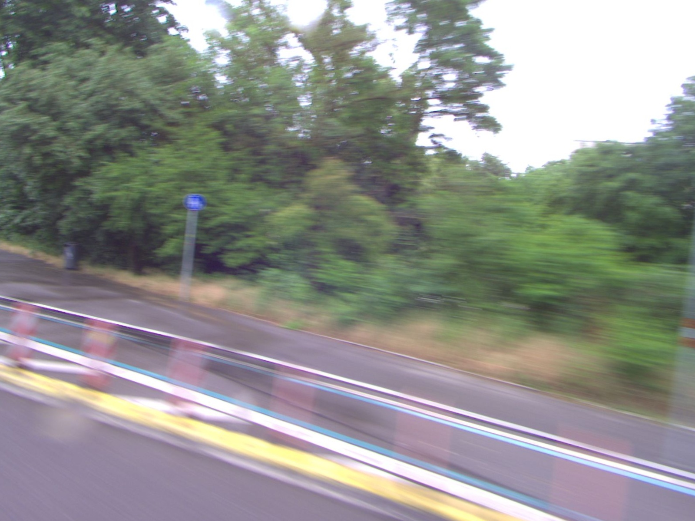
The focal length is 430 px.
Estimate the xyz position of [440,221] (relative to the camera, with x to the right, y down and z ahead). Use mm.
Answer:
(1686, -684, 7941)

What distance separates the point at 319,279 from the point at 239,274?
4312mm

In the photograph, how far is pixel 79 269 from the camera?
1574 centimetres

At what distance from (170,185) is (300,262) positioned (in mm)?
4115

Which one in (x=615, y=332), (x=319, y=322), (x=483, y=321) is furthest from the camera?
(x=319, y=322)

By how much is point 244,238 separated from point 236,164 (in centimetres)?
308

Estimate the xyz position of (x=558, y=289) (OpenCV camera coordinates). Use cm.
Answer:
(350, 47, 736)

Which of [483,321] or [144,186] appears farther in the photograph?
[144,186]

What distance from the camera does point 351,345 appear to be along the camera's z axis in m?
8.25

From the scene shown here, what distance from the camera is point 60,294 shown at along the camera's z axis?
31.8 ft

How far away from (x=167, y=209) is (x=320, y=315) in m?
5.28

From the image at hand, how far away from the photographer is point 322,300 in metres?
10.3

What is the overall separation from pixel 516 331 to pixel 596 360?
119cm

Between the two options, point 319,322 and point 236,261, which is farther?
point 236,261

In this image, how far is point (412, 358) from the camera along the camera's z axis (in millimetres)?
7570

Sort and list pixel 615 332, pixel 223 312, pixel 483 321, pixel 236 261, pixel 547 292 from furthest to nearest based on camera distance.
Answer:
pixel 236 261, pixel 223 312, pixel 483 321, pixel 547 292, pixel 615 332

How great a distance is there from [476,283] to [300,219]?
4284 mm

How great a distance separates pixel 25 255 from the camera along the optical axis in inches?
780

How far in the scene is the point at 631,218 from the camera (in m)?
19.4

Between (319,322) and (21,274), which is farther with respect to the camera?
(21,274)

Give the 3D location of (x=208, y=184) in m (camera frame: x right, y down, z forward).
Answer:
(-3.98, -2.10, 12.11)

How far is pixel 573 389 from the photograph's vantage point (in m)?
6.34

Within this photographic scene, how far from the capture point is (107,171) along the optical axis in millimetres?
12391
